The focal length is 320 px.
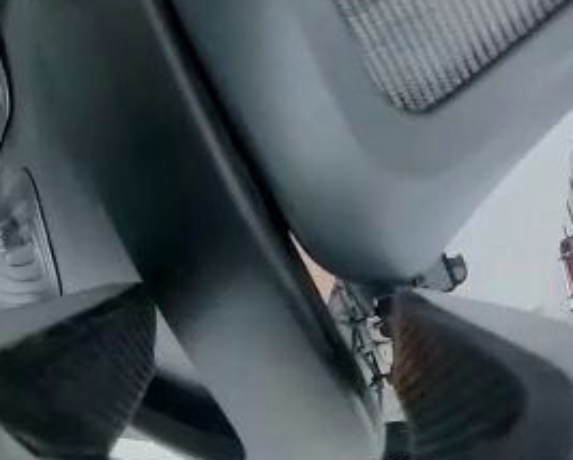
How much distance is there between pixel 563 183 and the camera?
2857mm

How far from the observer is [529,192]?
2967 millimetres

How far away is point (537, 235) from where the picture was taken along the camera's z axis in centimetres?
313.1

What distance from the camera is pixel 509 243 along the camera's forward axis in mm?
3229
